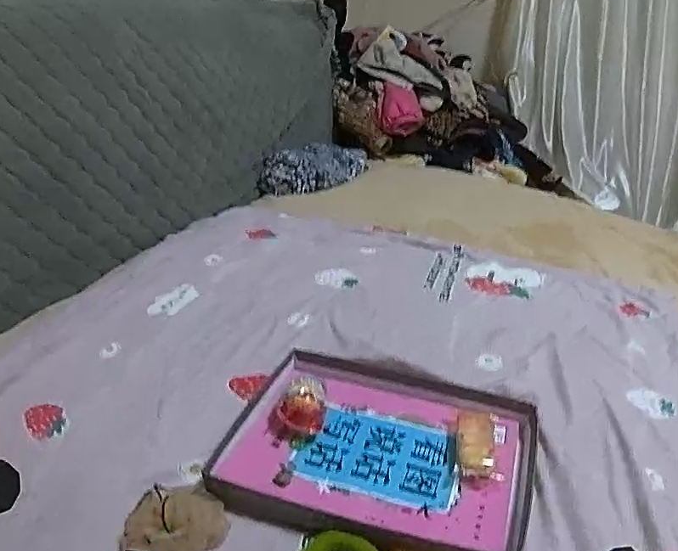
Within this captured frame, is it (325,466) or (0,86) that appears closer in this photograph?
(325,466)

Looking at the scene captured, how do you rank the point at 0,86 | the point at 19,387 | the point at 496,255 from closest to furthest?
1. the point at 19,387
2. the point at 0,86
3. the point at 496,255

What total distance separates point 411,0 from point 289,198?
179.3 centimetres

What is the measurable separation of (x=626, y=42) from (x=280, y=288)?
2294 mm

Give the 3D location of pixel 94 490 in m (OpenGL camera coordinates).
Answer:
(-0.246, -0.196, -0.442)

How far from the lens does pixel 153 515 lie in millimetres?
382

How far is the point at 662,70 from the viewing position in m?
2.107

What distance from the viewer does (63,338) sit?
68.0 cm

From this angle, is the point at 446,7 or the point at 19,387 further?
the point at 446,7

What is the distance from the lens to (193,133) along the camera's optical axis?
3.875ft

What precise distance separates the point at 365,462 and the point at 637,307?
0.650 m

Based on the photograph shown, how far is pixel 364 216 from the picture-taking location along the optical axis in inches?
48.41

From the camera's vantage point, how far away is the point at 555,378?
63.2cm

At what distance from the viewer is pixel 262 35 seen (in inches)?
56.92

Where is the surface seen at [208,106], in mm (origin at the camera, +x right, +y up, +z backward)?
(-321, 432, -1229)

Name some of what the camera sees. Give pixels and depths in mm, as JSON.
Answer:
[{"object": "fuzzy tan scrunchie", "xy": [175, 532], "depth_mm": 377}]

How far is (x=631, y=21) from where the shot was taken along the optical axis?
207.0cm

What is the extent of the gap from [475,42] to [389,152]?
1085 mm
